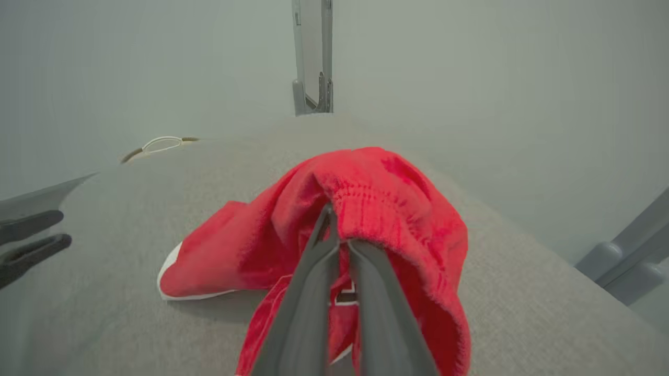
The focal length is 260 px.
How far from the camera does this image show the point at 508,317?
21.5 cm

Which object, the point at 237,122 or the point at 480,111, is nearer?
the point at 480,111

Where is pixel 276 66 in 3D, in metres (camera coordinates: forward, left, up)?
(0.948, 0.216, 0.448)

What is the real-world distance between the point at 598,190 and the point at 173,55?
3.468 ft

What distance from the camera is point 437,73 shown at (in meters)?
0.60

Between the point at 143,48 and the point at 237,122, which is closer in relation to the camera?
the point at 143,48

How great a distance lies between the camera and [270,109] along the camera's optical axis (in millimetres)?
1031

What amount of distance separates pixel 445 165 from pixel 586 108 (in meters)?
0.30

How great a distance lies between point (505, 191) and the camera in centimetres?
56.6

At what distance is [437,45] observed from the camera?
576 millimetres

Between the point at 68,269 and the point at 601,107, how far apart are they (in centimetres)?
73.3

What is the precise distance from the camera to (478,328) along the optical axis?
205 mm

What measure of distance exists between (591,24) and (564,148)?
198mm

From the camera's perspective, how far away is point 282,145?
40.2 cm

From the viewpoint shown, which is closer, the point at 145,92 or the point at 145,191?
the point at 145,191

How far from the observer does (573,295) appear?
0.790ft

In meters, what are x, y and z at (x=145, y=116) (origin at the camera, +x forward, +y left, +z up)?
(0.790, 0.592, 0.221)

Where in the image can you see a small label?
[345,298]
